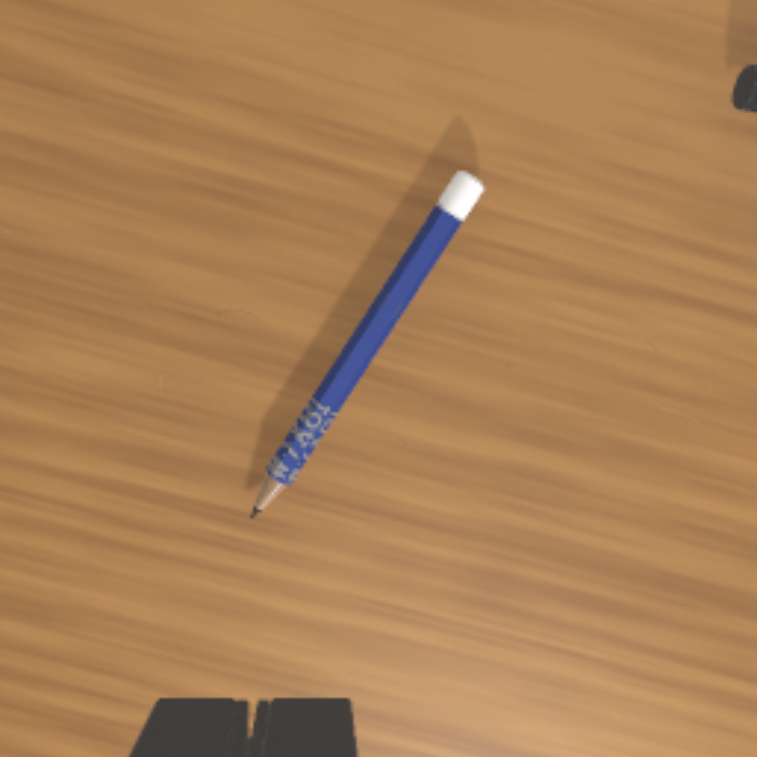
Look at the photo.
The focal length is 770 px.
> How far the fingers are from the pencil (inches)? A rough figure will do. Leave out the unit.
6
